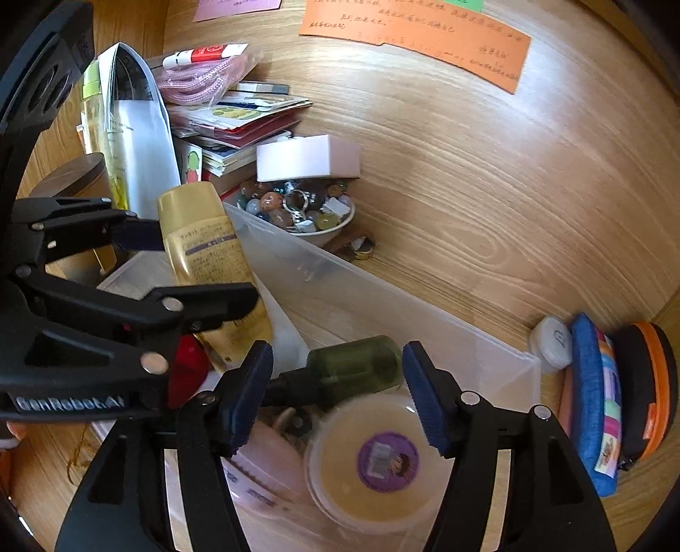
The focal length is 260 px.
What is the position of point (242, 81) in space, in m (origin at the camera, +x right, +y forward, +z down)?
(-0.088, 0.180, -0.188)

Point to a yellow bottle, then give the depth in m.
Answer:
(200, 242), 0.121 m

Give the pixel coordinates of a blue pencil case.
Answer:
(591, 404)

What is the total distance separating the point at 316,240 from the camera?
0.701 feet

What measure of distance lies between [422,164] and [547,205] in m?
0.129

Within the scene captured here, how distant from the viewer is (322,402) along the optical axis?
137 millimetres

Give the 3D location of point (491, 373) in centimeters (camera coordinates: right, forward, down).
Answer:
(10.7, 15.1, 6.3)

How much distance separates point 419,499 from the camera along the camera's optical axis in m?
0.080

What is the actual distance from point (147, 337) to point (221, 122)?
6.52 inches

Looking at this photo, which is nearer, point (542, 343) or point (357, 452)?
point (357, 452)

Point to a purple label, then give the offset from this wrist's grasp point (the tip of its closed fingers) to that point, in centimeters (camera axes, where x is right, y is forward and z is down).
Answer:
(387, 459), offset (2.1, -3.6, 4.0)

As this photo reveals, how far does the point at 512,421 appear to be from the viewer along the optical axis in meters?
0.064

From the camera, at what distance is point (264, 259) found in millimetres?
196

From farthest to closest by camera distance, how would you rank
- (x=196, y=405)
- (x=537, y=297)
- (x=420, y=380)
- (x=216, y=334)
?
(x=537, y=297) → (x=216, y=334) → (x=420, y=380) → (x=196, y=405)

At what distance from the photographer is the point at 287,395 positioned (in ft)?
0.443

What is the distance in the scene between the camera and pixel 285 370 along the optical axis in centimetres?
15.8

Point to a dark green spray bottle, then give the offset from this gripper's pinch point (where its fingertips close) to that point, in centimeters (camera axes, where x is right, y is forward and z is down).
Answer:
(357, 365), offset (1.1, 1.5, 1.1)

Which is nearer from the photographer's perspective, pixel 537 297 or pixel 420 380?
pixel 420 380

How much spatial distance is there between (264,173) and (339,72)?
12.5 cm

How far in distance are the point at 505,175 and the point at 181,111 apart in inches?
11.44

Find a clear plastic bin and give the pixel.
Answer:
(383, 293)

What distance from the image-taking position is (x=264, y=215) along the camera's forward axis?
210mm
